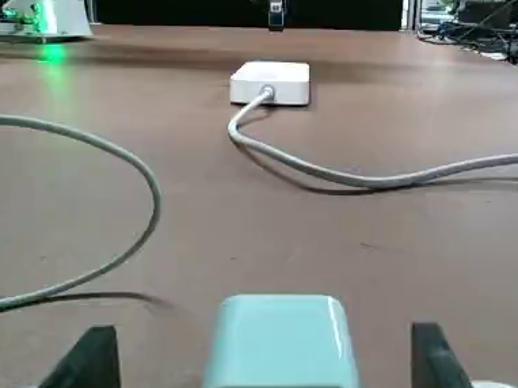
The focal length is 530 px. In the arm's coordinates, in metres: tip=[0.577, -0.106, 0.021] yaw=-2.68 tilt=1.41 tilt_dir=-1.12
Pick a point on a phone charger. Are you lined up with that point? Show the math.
Phone charger: at (273, 361)
Spot straight below the gripper: (268, 330)
Error right in the picture: about 0.002 m
Error up in the picture: about -0.018 m
Picture right, in the arm's axes = (cos(yaw), sin(yaw)) = (cos(-2.68), sin(-2.68)) = (-0.895, -0.445)
Picture up, in the arm's axes = (-sin(yaw), cos(yaw)) = (0.445, -0.895)
Move = error right * picture right + error up * picture up = 0.002 * (-0.895, -0.445) + (-0.018) * (0.445, -0.895) = (-0.010, 0.015) m
Goal = tip + move = (0.577, -0.106) + (-0.010, 0.015) = (0.567, -0.091) m
Length of the move = sqrt((-0.010)^2 + 0.015^2) = 0.018 m
Lined up (within 0.02 m)? 0.018 < 0.02, so yes
